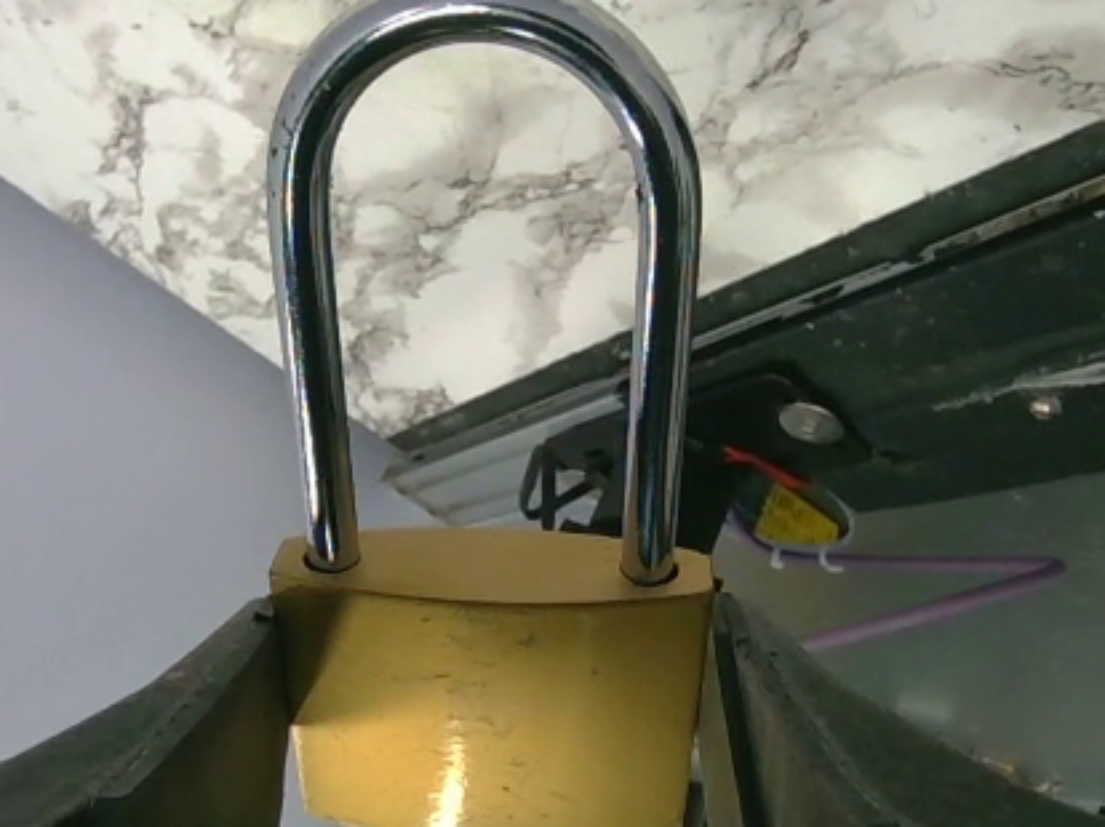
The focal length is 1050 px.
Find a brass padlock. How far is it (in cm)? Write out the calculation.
Pixel: (492, 681)
Opposite edges: (297, 409), (684, 404)
Span in pixels = √((684 - 297)² + (409 - 404)²) = 387 px
Physical span ≈ 4.9 cm
Distance = focal length × physical span / span in pixels = 1050 × 4.9 / 387 = 13.3 cm
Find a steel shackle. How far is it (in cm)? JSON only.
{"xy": [471, 6], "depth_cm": 10.8}
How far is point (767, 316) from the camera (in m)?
0.44
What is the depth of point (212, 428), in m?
0.70
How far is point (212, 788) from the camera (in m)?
0.10
